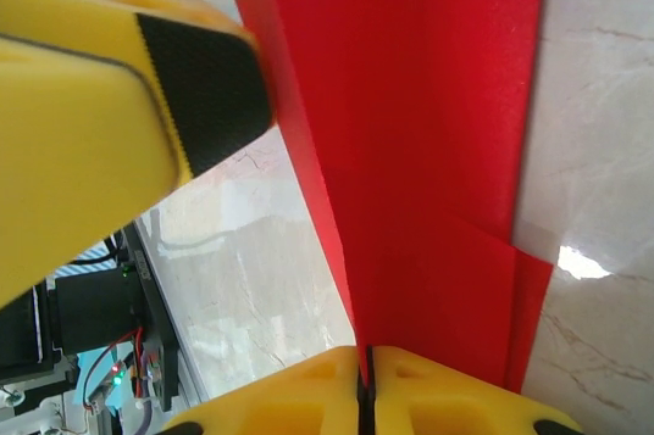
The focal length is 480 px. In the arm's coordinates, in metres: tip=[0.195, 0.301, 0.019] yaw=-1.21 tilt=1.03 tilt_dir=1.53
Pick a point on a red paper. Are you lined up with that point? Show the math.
Red paper: at (391, 7)
Going straight down, the gripper lands at: (412, 354)
Gap right in the picture ≈ 0.013 m (measured parallel to the ground, though from here the point appears left of the landing spot)
Gap up in the picture ≈ 0.065 m
Picture right, in the arm's axes = (cos(yaw), sin(yaw)) = (cos(-1.21), sin(-1.21)) = (0.353, -0.936)
Picture up, in the arm's axes = (-sin(yaw), cos(yaw)) = (0.936, 0.353)
Move = gap right × picture right + gap up × picture up = 0.013 × (0.353, -0.936) + 0.065 × (0.936, 0.353) = (0.065, 0.011) m
Target = tip + move = (0.195, 0.301) + (0.065, 0.011) = (0.260, 0.312) m
Length of the move = √(0.065² + 0.011²) = 0.066 m
Lined up (within 0.02 m)? 0.066 ≥ 0.02, so no
